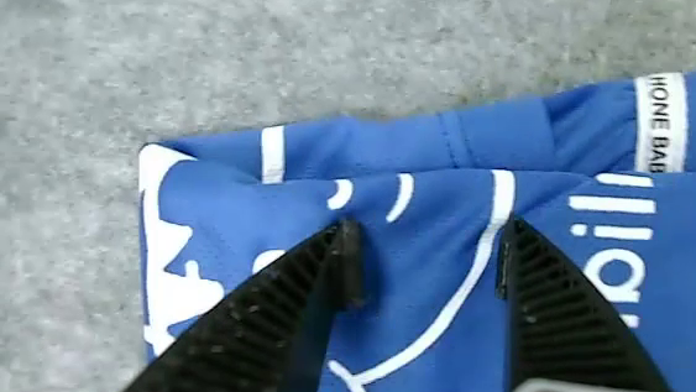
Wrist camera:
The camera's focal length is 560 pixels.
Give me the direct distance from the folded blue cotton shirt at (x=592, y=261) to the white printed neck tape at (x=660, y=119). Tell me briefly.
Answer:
approx 1.5 in
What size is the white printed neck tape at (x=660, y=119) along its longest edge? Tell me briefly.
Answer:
Estimated 0.9 in.
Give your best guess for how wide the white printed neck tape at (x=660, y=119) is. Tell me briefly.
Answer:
roughly 0.5 in
